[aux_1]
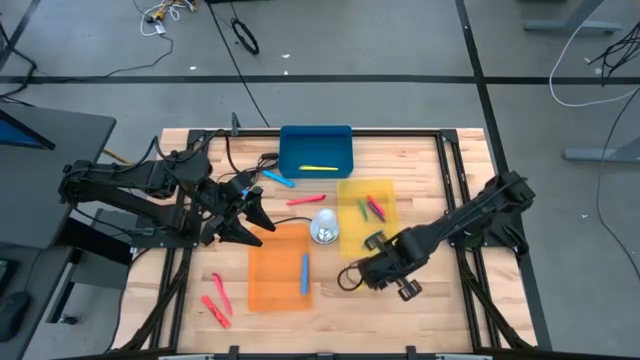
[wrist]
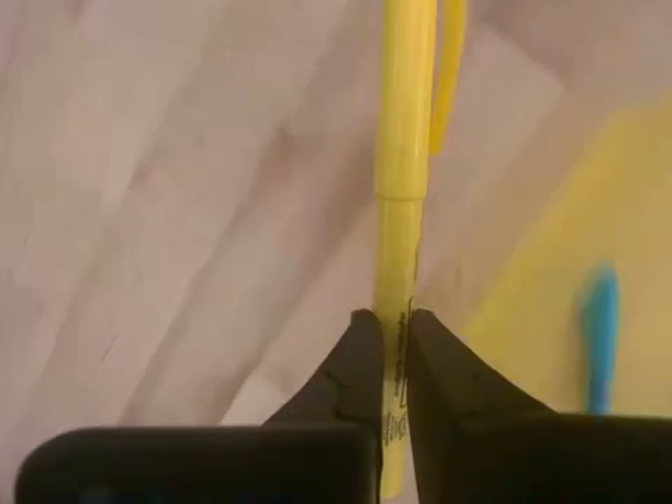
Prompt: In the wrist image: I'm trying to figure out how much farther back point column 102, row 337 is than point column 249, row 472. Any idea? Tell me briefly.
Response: By about 18.9 cm.

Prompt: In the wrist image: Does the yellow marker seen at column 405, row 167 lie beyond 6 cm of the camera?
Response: Yes.

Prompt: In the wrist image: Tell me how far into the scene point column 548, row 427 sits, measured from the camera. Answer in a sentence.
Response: It's about 4.2 cm away.

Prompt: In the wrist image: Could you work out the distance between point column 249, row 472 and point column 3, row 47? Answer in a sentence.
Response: My estimate is 22.9 cm.

